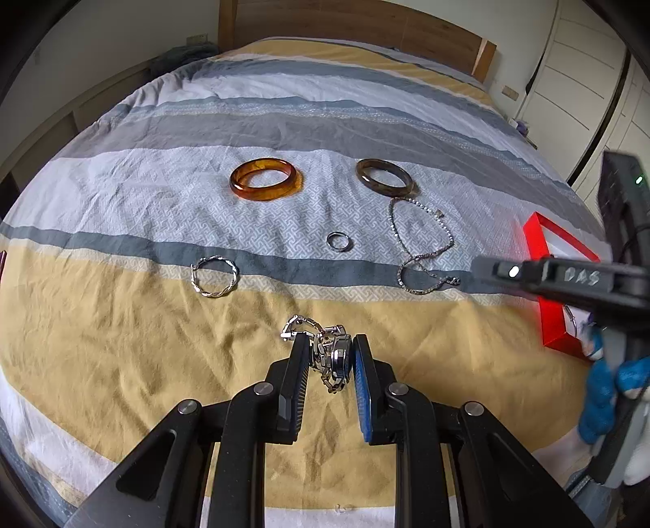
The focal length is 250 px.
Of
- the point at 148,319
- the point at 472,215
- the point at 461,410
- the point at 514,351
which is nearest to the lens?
the point at 461,410

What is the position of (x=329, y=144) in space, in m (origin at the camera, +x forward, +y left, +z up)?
(0.324, 0.002, 0.190)

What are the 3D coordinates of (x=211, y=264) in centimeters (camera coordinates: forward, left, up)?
(19.1, 9.9, 1.0)

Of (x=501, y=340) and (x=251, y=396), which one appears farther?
(x=501, y=340)

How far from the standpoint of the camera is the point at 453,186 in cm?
31.1

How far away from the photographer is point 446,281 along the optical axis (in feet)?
0.70

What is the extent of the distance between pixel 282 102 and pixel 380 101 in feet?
0.81

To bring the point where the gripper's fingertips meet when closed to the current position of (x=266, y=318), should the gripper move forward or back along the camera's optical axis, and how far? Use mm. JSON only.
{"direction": "forward", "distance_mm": 45}

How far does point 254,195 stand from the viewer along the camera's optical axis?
0.24 meters

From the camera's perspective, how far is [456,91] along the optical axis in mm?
923

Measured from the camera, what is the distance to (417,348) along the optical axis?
176 mm

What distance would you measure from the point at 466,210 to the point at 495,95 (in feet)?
6.56

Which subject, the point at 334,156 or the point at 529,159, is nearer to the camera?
the point at 334,156

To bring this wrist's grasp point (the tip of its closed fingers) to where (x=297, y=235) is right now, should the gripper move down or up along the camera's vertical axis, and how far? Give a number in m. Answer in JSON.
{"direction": "up", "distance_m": 0.072}

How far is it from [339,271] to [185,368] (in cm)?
14.3

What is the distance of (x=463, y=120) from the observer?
1.906 ft

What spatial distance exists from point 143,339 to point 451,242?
0.30 meters

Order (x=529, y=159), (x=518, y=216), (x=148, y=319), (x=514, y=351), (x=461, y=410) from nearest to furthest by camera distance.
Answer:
(x=461, y=410) < (x=148, y=319) < (x=514, y=351) < (x=518, y=216) < (x=529, y=159)

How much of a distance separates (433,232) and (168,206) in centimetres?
28.2

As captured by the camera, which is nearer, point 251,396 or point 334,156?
point 251,396

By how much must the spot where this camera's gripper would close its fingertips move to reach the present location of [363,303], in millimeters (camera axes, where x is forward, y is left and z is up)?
(65, -26, 14)

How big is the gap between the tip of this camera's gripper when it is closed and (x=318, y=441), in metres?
0.07

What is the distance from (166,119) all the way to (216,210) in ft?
1.14

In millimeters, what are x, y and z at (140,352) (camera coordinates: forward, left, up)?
(139, 140, -56)

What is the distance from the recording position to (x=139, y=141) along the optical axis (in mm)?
289

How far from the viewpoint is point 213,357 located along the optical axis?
0.499 feet

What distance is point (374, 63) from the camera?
887 mm
